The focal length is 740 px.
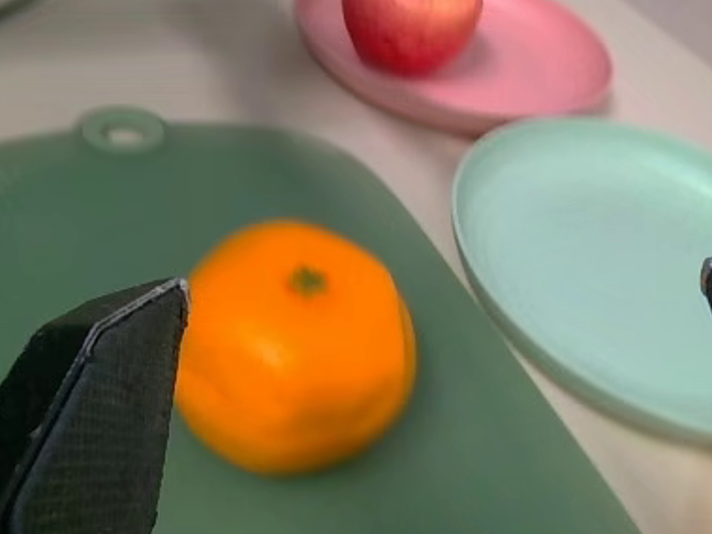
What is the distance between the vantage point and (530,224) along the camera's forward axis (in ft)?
1.129

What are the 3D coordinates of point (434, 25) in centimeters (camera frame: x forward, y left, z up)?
(38.3, -4.1, 12.6)

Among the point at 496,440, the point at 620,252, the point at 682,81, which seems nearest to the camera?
the point at 496,440

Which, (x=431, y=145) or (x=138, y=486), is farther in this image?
(x=431, y=145)

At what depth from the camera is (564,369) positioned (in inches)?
10.77

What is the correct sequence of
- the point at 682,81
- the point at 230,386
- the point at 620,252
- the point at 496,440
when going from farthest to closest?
the point at 682,81 → the point at 620,252 → the point at 496,440 → the point at 230,386

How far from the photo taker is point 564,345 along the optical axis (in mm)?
289

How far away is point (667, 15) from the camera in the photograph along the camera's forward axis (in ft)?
1.969

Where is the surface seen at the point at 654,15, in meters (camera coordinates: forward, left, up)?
(0.595, -0.244, 0.205)

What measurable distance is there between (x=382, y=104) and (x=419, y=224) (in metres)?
0.093

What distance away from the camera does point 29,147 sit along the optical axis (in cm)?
31.6

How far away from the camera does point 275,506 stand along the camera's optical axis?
21.6 centimetres

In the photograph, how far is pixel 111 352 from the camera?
0.078 meters

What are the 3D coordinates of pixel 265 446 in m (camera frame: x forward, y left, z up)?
(0.211, 0.025, -0.051)

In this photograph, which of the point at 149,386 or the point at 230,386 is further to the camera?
the point at 230,386

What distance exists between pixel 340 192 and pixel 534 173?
106 millimetres

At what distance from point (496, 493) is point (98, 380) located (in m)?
0.189

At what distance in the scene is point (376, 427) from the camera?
223mm

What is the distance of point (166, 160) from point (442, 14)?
16.2 cm

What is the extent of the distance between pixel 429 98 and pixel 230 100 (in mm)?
102

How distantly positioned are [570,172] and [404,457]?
8.11 inches

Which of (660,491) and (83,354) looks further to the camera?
(660,491)

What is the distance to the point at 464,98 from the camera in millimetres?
422
